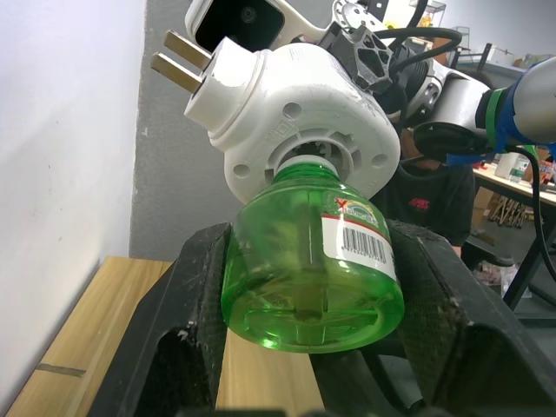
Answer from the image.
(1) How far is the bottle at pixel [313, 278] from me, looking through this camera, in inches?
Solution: 2.6 inches
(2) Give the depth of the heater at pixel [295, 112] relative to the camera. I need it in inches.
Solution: 4.1 inches
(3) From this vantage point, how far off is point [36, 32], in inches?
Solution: 11.5 inches
